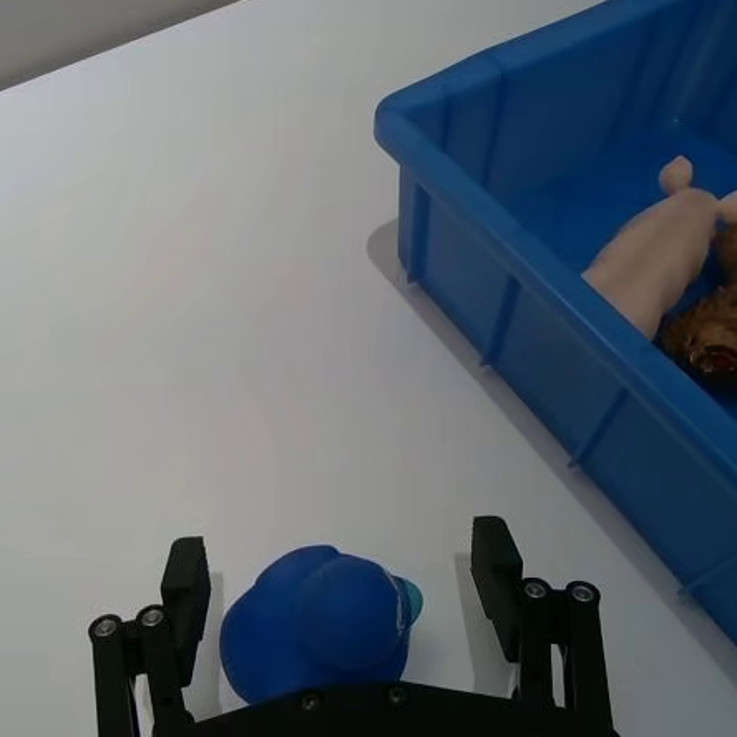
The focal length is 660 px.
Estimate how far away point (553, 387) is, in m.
0.202
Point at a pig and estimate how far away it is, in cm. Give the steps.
Pixel: (648, 248)
Edge pixels: (637, 216), (701, 265)
Apparent size = √((701 - 637)² + (265 - 216)²) = 81 px
True size ≈ 2.5 cm
Distance from the camera = focal length × true size / apparent size = 660 × 2.5 / 81 = 20.4 cm
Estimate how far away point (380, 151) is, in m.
0.308
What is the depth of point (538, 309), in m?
0.185
